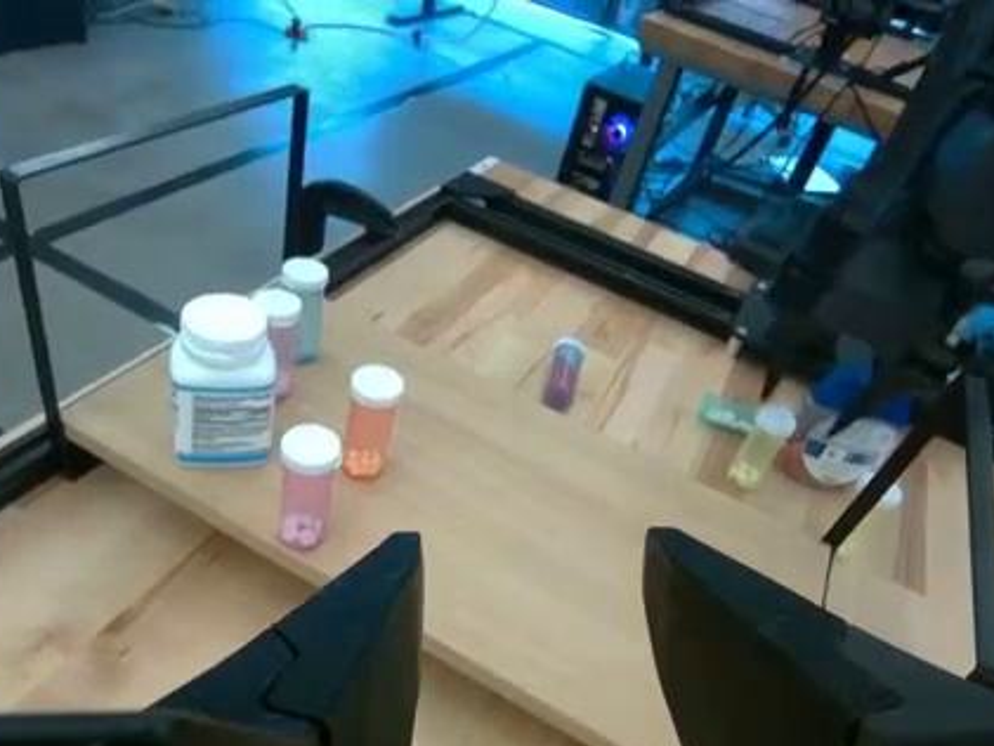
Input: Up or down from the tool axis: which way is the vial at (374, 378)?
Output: down
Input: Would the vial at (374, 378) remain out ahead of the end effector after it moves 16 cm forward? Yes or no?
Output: yes
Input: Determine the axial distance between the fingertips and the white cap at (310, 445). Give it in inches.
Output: approx. 8.6 in
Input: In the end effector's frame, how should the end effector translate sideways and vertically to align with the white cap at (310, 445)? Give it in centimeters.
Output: left 7.8 cm, down 6.5 cm
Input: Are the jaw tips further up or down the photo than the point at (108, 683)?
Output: up
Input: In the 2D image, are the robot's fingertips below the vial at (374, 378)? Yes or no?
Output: yes
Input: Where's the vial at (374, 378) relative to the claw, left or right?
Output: left
